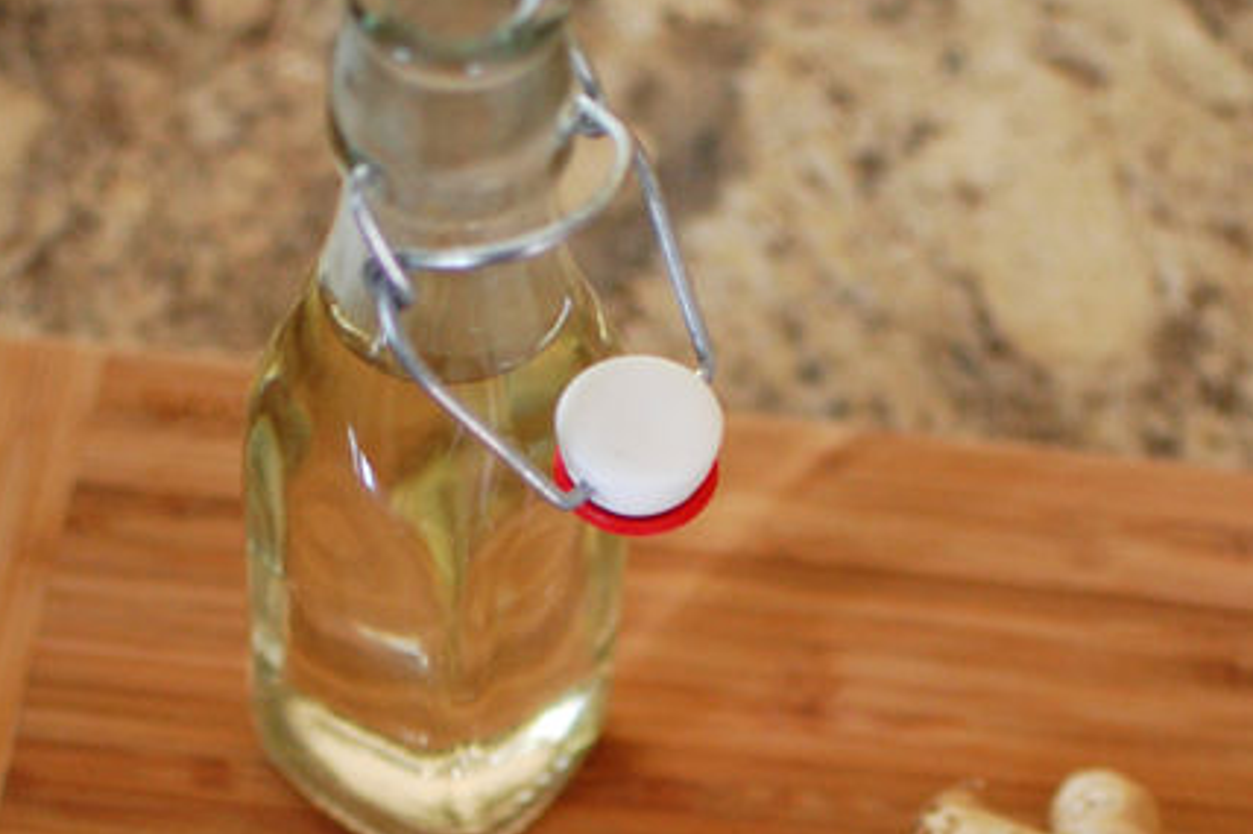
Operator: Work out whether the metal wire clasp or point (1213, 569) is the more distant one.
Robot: point (1213, 569)
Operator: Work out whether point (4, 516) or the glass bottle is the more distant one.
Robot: point (4, 516)
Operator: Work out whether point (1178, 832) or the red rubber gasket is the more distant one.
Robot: point (1178, 832)
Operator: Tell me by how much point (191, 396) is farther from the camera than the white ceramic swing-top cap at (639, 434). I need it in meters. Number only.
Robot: 0.145
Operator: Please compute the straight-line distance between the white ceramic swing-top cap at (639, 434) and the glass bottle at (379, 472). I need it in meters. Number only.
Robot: 0.060
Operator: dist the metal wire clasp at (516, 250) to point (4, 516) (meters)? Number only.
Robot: 0.176
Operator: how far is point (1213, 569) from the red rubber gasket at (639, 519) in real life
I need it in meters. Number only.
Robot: 0.175
